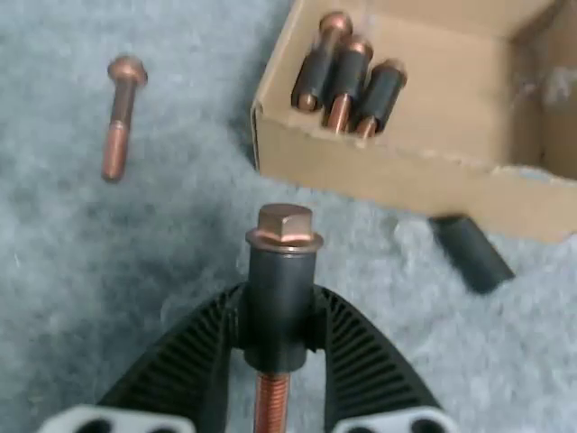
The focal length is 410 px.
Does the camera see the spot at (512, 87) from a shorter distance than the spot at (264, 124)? nope
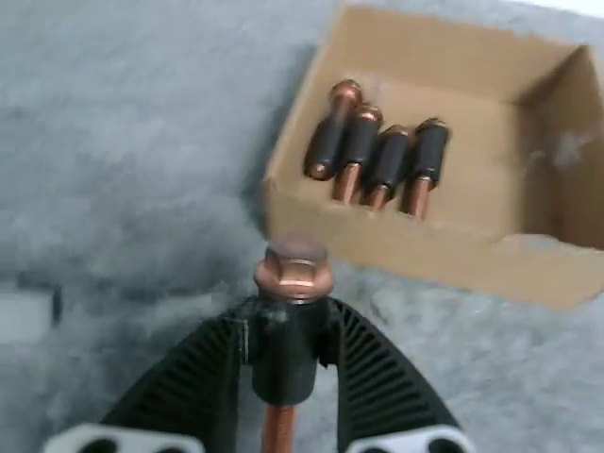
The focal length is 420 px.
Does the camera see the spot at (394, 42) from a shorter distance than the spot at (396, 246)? nope
